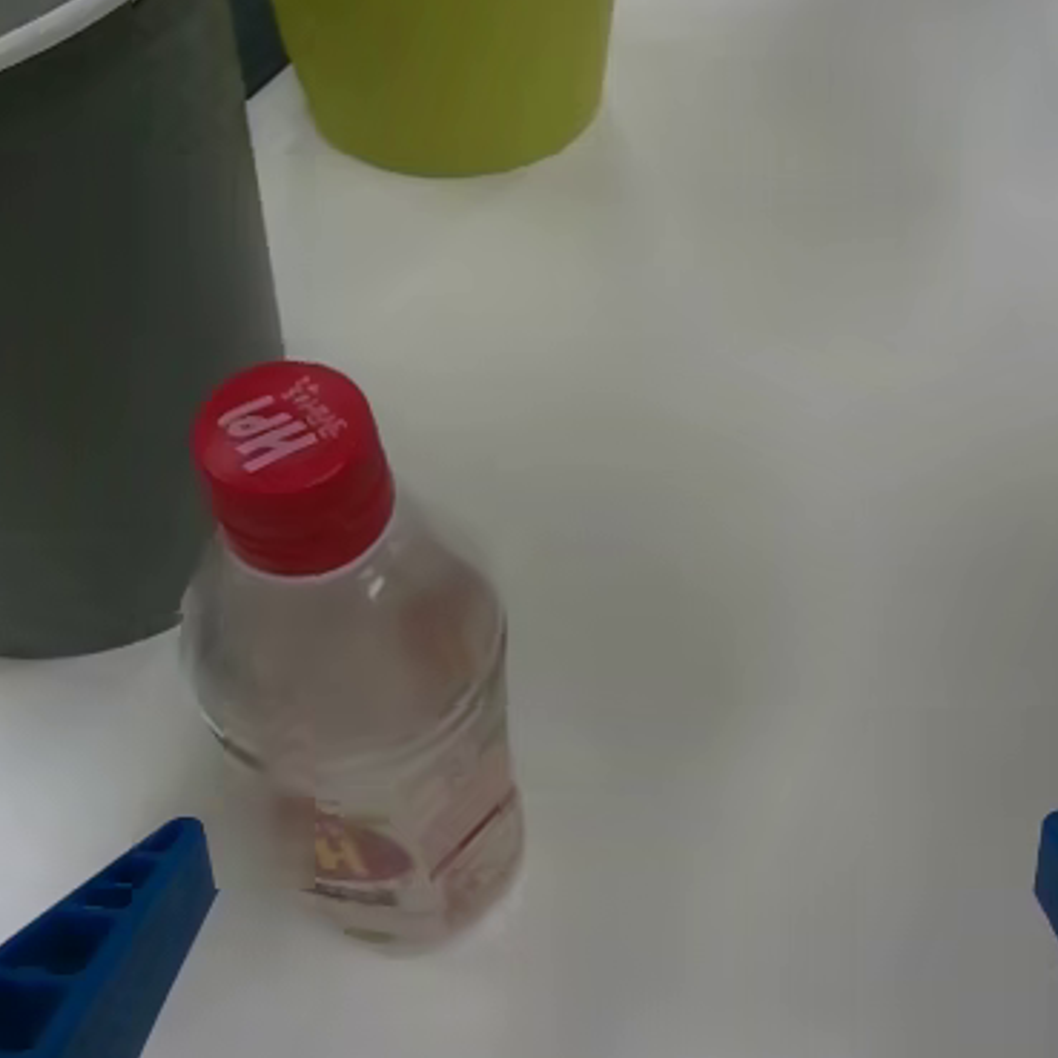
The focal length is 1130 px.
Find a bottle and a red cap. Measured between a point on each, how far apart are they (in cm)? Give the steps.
Bottle: pixel (322, 626), depth ≈ 20.6 cm
Red cap: pixel (285, 468), depth ≈ 18.2 cm
Gap across the image ≈ 2.8 cm
Depth gap = 20.6 - 18.2 = 2.4 cm
Straight-line distance = sqrt(gap across the image^2 + depth gap^2) = sqrt(2.8^2 + 2.4^2) = 3.7 cm
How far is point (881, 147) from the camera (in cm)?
59.0
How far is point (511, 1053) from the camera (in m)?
0.33
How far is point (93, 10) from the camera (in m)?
0.23
